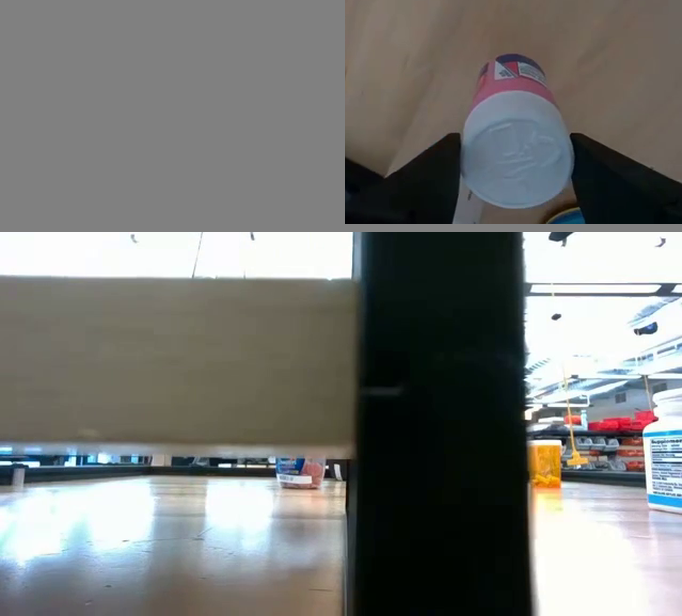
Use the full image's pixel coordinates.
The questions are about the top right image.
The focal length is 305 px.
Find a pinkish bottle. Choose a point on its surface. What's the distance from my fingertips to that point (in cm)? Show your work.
Where the fingertips would meet: at (517, 149), depth: about 11.0 cm
Pinkish bottle: at (516, 149), depth: about 9.4 cm
Ahead = object depth - fingertip depth = 9.4 - 11.0 = -1.6 cm
Right of the fingertips: about -0.2 cm
Down from the fingertips: about -0.2 cm
Straight-line distance = sqrt(ahead^2 + right^2 + down^2) = sqrt((-1.6)^2 + (-0.2)^2 + (-0.2)^2) = 1.6 cm
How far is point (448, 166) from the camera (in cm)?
8.2
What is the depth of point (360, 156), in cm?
28.0
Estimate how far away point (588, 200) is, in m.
0.09
